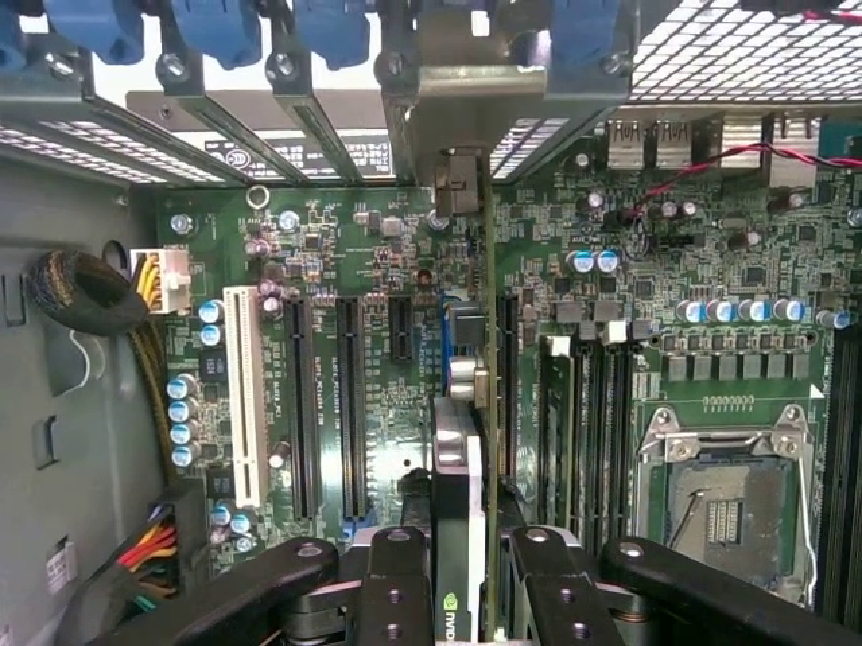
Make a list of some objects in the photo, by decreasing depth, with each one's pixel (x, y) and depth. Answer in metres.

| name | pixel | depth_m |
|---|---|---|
| green motherboard | [666, 380] | 0.218 |
| red wire | [166, 537] | 0.192 |
| white power connector | [174, 277] | 0.190 |
| multicolored wire bundle | [159, 541] | 0.189 |
| multicolored wire bundle | [146, 279] | 0.180 |
| black cable bundle | [101, 603] | 0.160 |
| black cable bundle | [80, 291] | 0.149 |

